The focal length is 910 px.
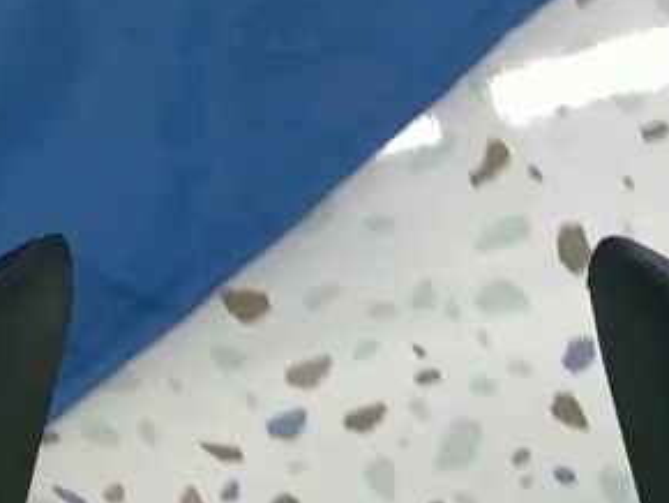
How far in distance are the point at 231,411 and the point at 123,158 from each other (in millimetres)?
116

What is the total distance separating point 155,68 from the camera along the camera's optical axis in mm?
320

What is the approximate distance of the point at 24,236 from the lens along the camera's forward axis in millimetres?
349

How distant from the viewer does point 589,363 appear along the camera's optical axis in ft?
1.202

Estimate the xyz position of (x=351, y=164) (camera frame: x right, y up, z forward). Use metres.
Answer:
(0.006, 0.032, 0.331)

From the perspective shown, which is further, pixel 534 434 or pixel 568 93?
pixel 534 434

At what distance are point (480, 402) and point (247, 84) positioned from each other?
6.30 inches

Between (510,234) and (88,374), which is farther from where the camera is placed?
(88,374)

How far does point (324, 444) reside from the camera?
38.7 cm

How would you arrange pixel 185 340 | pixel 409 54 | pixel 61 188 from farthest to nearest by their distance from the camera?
pixel 185 340
pixel 61 188
pixel 409 54

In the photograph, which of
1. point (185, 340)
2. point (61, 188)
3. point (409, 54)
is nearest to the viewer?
point (409, 54)

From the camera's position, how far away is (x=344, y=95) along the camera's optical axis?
0.321m

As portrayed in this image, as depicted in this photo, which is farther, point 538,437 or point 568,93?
point 538,437

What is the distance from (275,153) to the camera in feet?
1.086

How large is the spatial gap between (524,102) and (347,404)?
143 mm

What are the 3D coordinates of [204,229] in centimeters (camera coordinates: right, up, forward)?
(-4.9, 0.9, 34.4)

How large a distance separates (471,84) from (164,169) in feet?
0.383

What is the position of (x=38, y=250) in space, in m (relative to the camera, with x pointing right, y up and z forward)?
(-0.045, 0.000, 0.139)

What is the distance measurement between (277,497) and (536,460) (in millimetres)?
110

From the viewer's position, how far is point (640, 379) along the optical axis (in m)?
0.129

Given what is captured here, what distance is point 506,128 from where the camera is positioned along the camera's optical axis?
0.328 meters

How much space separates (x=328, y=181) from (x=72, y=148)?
9.6 cm

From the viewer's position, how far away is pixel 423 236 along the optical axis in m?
0.347
